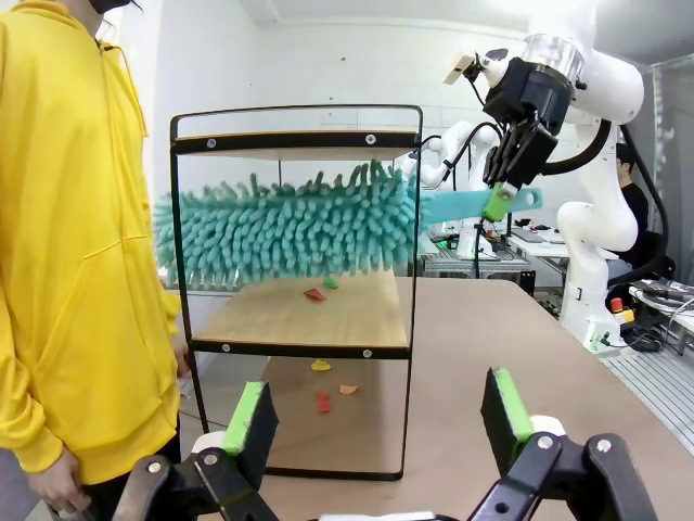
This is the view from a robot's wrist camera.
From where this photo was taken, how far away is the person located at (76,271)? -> ~377 mm
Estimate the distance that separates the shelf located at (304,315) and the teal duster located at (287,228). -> ~106 mm
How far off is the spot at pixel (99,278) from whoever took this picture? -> ~409 mm
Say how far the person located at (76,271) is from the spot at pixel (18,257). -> ~83 mm
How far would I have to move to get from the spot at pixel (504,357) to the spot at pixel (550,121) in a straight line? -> ~435 mm
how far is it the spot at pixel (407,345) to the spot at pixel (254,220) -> ~172 mm
